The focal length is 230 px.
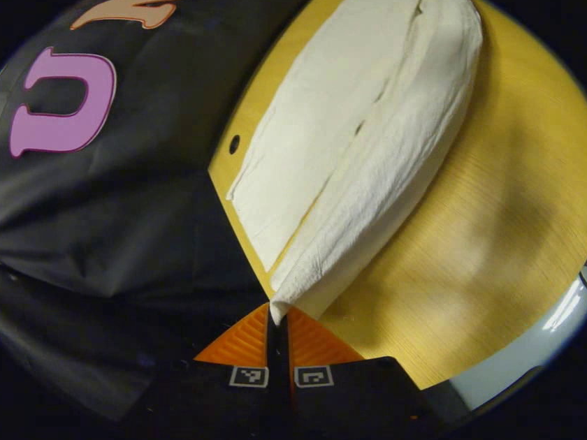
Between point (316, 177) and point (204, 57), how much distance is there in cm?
49.7

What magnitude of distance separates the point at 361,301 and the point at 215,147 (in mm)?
630

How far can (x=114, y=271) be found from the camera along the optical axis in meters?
0.50

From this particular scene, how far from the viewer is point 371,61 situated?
0.20 metres

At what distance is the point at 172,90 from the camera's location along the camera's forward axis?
40.9cm

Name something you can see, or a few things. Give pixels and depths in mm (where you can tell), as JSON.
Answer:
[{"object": "round wooden table", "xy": [505, 223]}, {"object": "black cloth wall", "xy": [114, 195], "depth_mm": 459}]

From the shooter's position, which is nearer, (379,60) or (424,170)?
(424,170)

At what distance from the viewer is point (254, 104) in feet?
1.55

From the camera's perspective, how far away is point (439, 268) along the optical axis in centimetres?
14.6

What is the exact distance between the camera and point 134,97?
13.85 inches

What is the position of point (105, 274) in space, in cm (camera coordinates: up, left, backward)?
(-19.1, 55.4, -47.1)

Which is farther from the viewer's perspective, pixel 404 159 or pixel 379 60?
pixel 379 60

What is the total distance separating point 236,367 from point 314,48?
0.47 m

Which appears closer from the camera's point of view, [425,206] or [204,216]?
[425,206]

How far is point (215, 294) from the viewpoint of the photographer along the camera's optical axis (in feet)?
2.36

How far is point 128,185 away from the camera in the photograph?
48.2 cm

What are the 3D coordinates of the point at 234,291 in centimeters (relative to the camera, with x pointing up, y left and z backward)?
(-30.6, 21.7, -77.7)

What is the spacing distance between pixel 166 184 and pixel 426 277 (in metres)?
0.66
